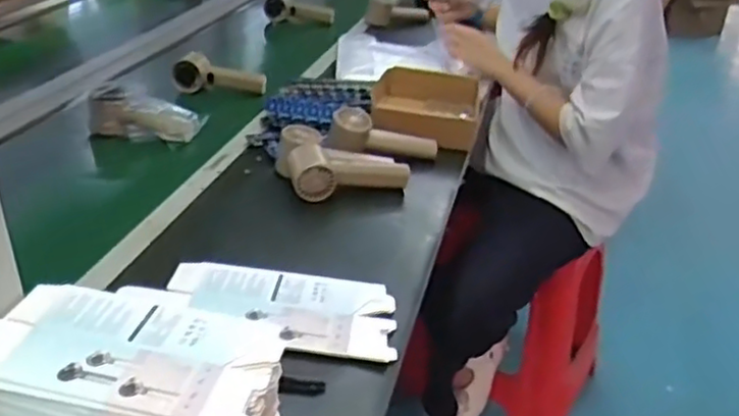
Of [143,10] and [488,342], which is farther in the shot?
[143,10]

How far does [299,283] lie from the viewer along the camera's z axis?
0.745 m

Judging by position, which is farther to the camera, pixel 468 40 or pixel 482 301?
pixel 468 40

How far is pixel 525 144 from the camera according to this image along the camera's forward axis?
1402 millimetres

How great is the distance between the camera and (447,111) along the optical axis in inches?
49.31

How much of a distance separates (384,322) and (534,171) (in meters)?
0.776

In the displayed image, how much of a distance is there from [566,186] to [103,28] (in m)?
1.669

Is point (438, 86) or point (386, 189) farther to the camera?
point (438, 86)

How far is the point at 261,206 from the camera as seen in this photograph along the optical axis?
0.914 metres

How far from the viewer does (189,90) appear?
48.80 inches

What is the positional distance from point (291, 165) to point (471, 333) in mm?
467

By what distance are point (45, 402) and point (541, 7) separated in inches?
42.76

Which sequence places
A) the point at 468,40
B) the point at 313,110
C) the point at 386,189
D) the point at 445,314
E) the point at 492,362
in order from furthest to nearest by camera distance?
the point at 492,362 > the point at 468,40 > the point at 445,314 > the point at 313,110 > the point at 386,189

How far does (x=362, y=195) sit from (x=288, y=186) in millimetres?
99

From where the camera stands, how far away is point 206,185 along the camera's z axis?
925 millimetres

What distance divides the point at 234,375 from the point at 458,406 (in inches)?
37.85

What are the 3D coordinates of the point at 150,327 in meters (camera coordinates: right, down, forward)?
(-0.178, 0.097, 0.577)

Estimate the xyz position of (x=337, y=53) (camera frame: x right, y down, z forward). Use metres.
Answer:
(-0.064, -0.309, 1.444)

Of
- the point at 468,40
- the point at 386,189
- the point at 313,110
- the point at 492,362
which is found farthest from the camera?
the point at 492,362

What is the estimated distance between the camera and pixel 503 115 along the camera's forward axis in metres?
1.435

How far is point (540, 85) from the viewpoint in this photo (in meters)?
1.275

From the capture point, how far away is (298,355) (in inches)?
25.79

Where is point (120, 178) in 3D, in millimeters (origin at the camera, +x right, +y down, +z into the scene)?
(-348, -41, 997)
